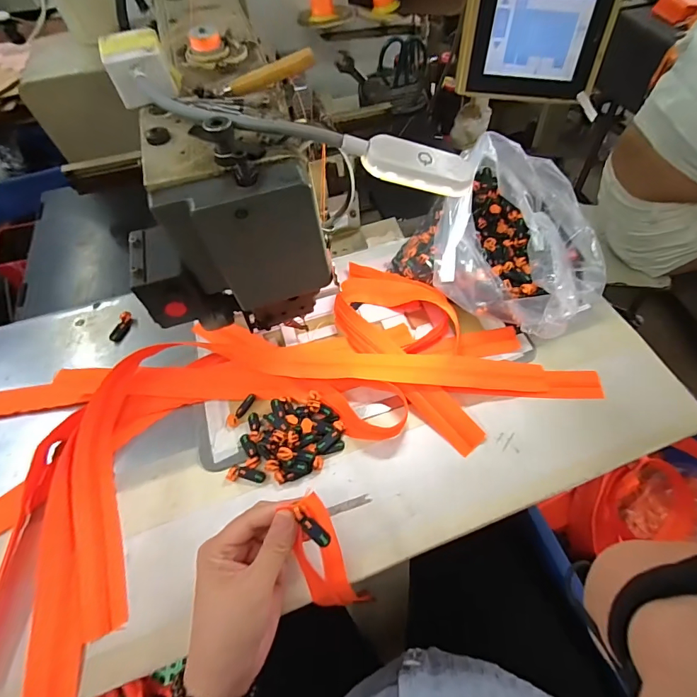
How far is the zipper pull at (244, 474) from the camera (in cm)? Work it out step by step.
Edge pixels: (227, 473), (266, 477)
Physical size parallel to the image plane ≈ 3.8 cm
Size in the image = √((266 − 227)² + (477 − 473)²) = 39 px
Focal length ≈ 390 px
Distance = focal length × physical size ÷ size in the image = 390 × 3.8 ÷ 39 = 38.0 cm
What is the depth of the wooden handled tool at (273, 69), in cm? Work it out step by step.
Edge pixels: (218, 94), (313, 54)
Physical size parallel to the image plane ≈ 7.9 cm
Size in the image = √((313 − 218)² + (94 − 54)²) = 103 px
Distance = focal length × physical size ÷ size in the image = 390 × 7.9 ÷ 103 = 29.9 cm
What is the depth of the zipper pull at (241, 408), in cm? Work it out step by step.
Edge pixels: (254, 394), (228, 426)
Physical size parallel to the image plane ≈ 4.3 cm
Size in the image = √((254 − 228)² + (426 − 394)²) = 41 px
Distance = focal length × physical size ÷ size in the image = 390 × 4.3 ÷ 41 = 40.9 cm
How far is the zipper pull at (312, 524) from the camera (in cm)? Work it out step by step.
Edge pixels: (293, 509), (328, 545)
Physical size parallel to the image plane ≈ 3.8 cm
Size in the image = √((328 − 293)² + (545 − 509)²) = 50 px
Distance = focal length × physical size ÷ size in the image = 390 × 3.8 ÷ 50 = 29.6 cm
